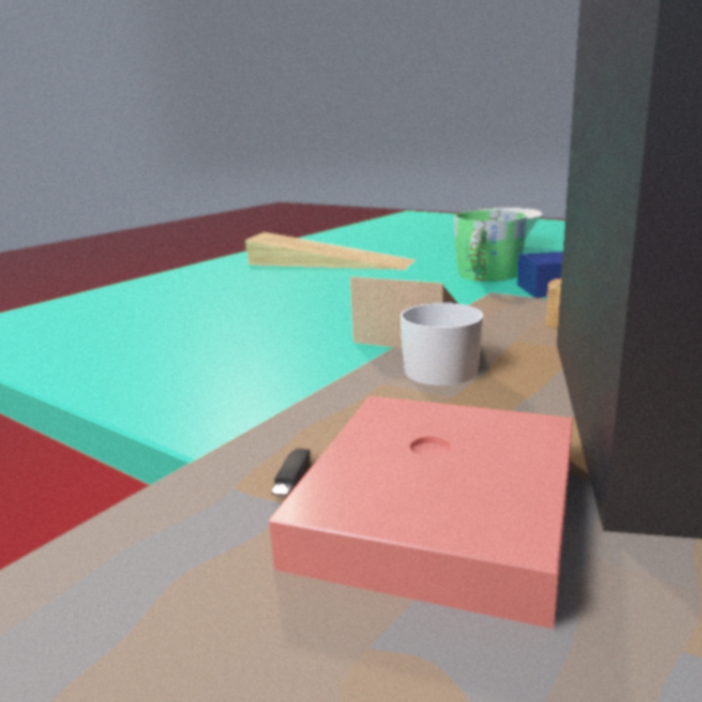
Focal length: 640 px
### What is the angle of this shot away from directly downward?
approximately 70°

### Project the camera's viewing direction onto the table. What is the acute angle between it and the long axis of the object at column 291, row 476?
approximately 13°

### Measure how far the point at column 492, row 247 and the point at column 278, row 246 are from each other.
approximately 0.243 meters

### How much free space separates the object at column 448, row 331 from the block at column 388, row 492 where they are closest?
approximately 0.068 meters

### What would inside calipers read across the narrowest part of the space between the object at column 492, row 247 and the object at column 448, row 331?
approximately 0.172 meters

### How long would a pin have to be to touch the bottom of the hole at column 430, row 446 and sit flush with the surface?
approximately 0.003 meters

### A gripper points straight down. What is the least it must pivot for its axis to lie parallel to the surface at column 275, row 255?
approximately 1°

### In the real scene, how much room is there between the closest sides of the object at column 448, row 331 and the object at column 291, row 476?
approximately 0.107 meters

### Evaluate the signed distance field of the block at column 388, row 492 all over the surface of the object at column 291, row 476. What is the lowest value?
approximately 0.013 meters

